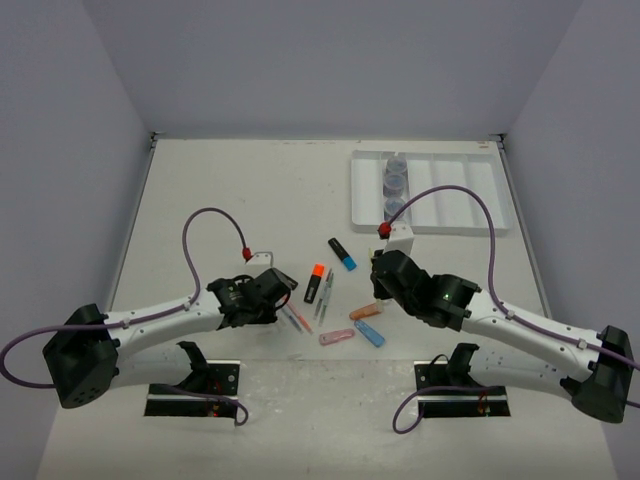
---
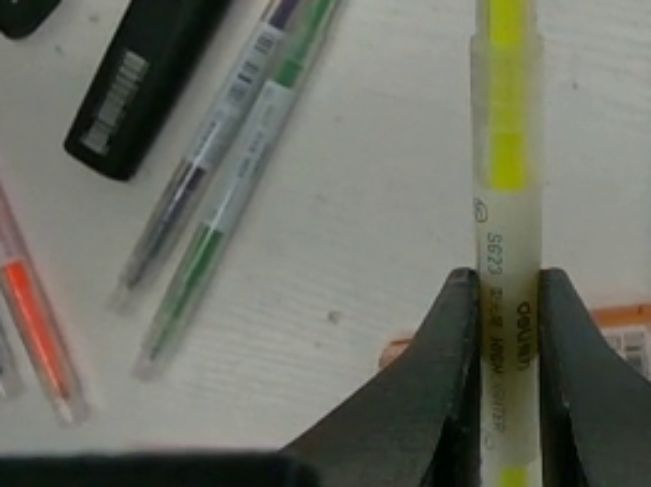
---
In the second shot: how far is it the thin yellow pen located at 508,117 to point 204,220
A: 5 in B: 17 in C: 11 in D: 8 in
D
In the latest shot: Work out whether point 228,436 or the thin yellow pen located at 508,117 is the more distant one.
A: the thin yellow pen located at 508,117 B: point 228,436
B
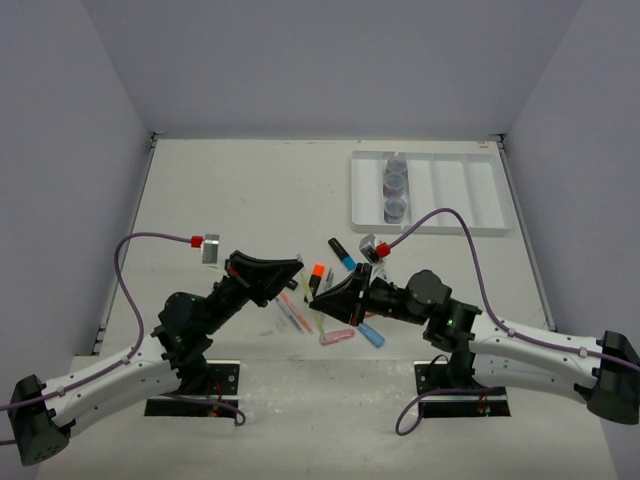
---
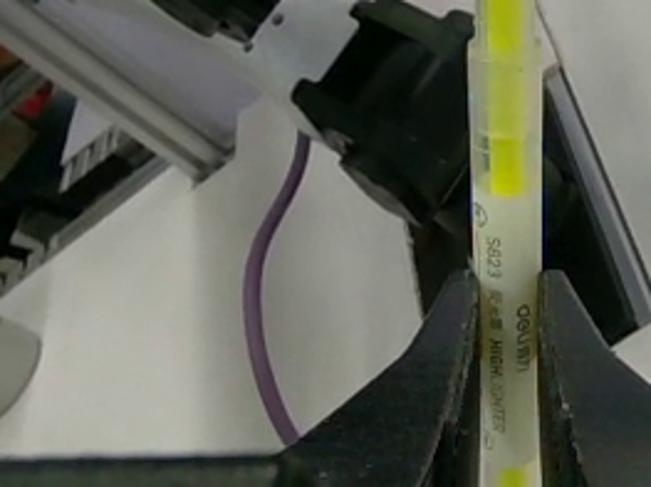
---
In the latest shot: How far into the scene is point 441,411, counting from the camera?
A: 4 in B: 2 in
A
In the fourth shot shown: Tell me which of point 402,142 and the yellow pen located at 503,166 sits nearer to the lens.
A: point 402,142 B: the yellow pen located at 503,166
B
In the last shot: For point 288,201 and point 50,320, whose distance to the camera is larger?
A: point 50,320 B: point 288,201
A
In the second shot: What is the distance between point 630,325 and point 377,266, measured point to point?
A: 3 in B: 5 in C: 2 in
A
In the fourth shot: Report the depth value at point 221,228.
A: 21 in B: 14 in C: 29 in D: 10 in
C
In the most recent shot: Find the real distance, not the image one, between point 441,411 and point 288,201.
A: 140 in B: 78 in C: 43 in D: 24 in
D
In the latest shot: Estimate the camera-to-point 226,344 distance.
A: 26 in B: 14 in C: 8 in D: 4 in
A
